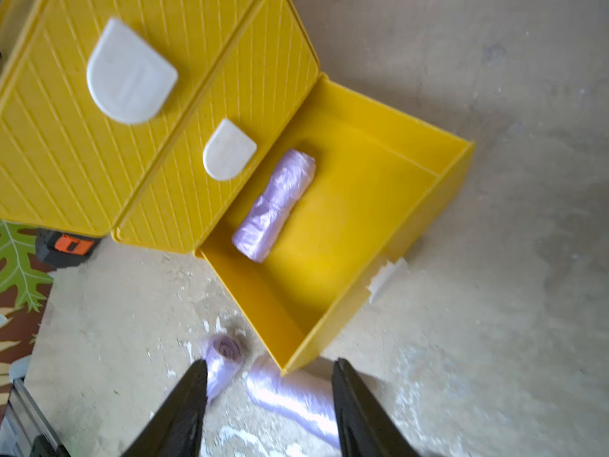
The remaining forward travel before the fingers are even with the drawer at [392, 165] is 169 mm.
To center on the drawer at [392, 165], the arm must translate right.
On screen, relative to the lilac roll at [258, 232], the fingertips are lower.
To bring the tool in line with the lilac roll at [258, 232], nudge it left.
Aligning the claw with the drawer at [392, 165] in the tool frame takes 111 mm to the right and 31 mm up.
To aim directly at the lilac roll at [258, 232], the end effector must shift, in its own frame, down.
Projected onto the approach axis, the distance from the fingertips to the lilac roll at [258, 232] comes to 162 mm.
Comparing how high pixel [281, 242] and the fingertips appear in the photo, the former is higher.
